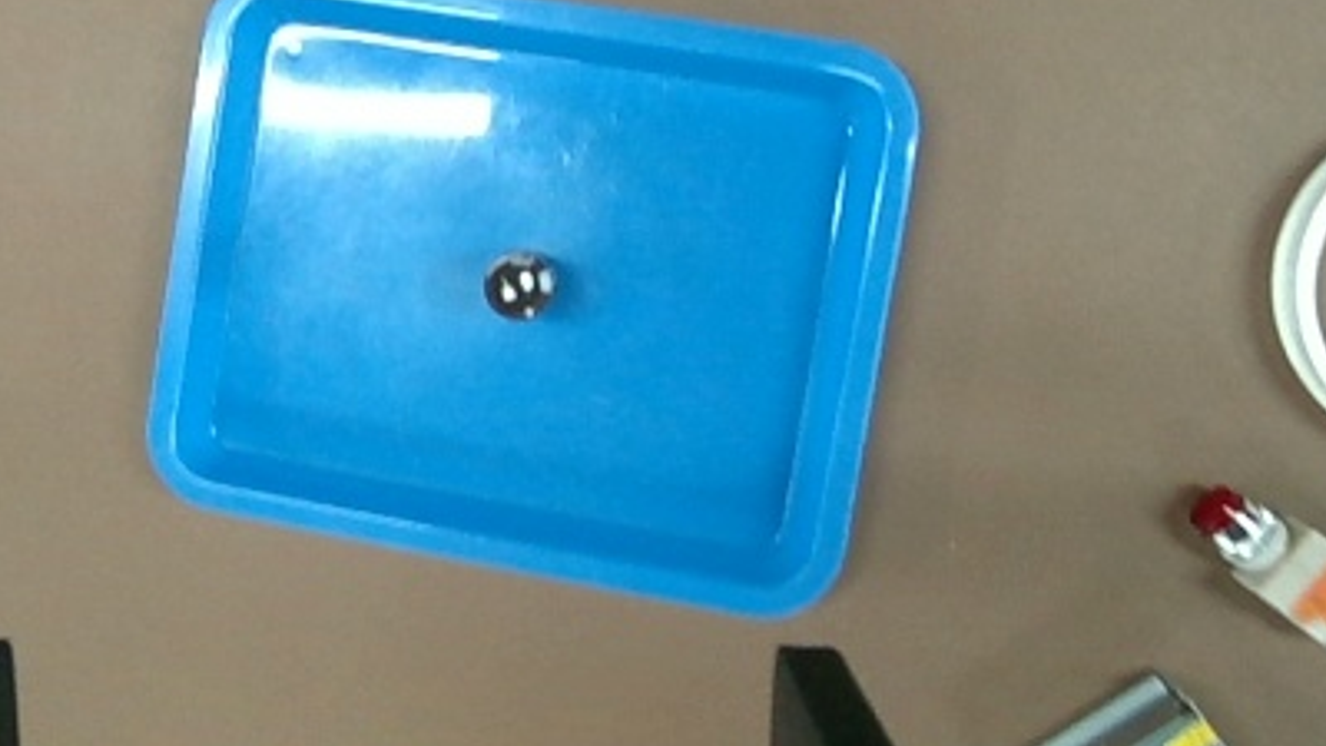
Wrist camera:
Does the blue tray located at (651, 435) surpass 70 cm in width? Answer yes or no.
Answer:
No.
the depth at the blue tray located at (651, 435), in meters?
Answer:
0.622 m.
